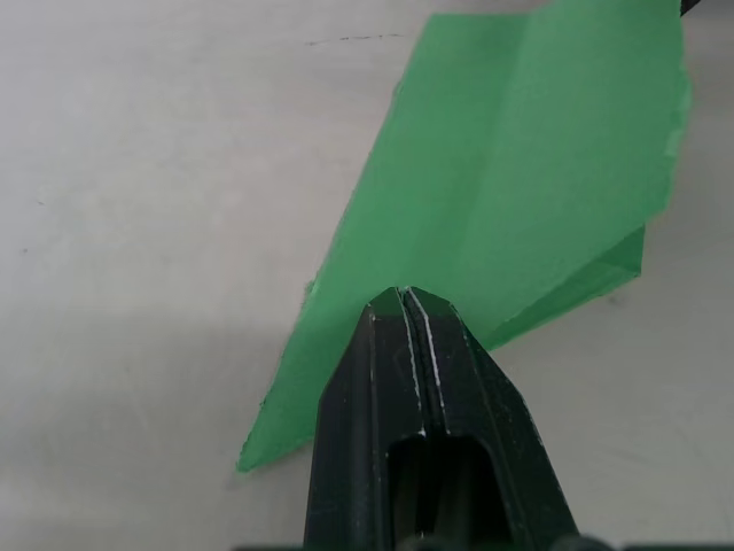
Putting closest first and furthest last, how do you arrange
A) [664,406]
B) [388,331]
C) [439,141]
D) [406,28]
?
1. [388,331]
2. [664,406]
3. [439,141]
4. [406,28]

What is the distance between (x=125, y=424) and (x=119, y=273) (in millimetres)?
40

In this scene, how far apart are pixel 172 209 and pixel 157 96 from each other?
5.4cm

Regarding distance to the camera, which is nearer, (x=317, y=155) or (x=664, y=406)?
(x=664, y=406)

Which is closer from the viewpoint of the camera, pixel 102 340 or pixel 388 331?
pixel 388 331

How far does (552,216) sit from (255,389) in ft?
0.264

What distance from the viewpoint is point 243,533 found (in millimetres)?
84

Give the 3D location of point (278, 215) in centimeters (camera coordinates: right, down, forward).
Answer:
(-2.4, -1.6, 12.4)

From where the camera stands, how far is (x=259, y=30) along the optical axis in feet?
0.567

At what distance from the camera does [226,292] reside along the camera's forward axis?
0.112 metres

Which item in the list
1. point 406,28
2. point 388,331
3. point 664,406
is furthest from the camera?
point 406,28

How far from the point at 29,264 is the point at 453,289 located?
11.2 cm

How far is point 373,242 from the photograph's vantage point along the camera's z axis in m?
0.114

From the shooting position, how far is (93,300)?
113 millimetres

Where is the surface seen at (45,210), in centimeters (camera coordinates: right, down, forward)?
(-9.3, -1.8, 12.9)

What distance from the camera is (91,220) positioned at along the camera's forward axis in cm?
12.6

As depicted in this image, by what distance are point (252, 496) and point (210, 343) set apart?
0.035 meters

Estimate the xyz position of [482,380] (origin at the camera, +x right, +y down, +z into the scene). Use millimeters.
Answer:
(17, 16, 66)

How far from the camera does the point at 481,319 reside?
3.93 inches

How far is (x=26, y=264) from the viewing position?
11.9cm

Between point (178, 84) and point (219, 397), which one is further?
point (178, 84)

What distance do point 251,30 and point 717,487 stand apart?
0.197m

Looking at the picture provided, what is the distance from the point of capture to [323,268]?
0.112 m
